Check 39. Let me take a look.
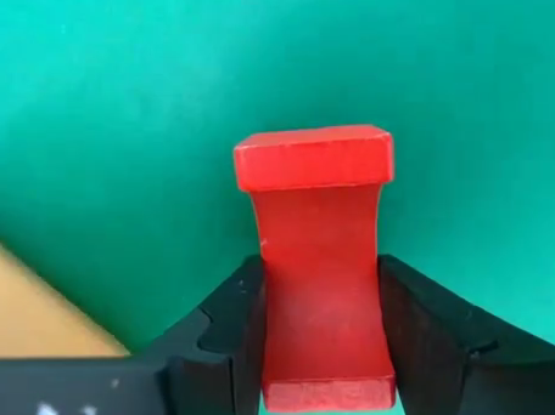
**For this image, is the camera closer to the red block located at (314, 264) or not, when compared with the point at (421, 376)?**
no

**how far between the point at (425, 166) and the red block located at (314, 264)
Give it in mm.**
39

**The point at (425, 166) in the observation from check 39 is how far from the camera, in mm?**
103

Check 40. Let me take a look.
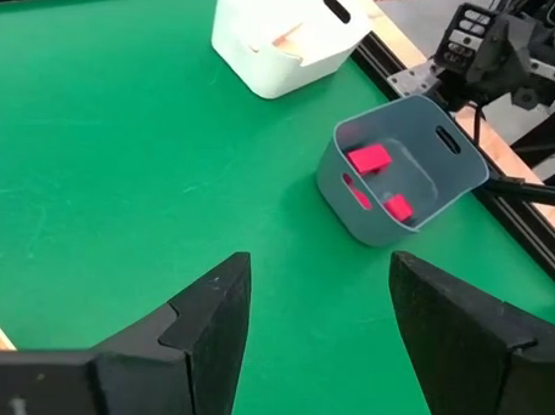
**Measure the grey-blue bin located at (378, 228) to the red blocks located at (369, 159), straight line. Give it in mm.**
105

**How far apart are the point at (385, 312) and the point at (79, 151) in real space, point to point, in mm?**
360

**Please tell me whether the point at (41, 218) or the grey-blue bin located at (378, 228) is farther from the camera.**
grey-blue bin located at (378, 228)

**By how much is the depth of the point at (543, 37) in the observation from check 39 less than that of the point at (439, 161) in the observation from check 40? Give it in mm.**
451

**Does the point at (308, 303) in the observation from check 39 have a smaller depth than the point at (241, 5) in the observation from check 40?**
yes

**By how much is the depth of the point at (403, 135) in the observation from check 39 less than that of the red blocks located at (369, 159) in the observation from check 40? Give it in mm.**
390

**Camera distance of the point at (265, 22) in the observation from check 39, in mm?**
93

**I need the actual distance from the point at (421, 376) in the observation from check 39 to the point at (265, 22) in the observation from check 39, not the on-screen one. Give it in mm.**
84

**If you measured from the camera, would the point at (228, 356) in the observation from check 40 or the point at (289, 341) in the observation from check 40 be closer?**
point at (228, 356) in the observation from check 40

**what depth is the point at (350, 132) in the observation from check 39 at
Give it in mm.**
88

